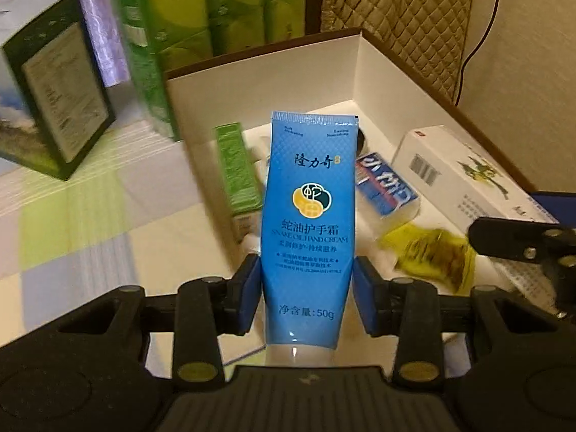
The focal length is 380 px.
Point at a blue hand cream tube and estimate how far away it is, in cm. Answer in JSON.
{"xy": [307, 226], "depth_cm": 16.4}
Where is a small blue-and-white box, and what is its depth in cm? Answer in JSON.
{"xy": [387, 188], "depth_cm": 38.8}
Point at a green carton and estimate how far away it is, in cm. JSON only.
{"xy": [235, 175], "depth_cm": 35.9}
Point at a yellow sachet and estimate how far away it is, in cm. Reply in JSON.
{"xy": [433, 257], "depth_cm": 35.1}
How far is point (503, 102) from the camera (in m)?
0.793
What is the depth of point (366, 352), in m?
0.306
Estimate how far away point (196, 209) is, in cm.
40.1
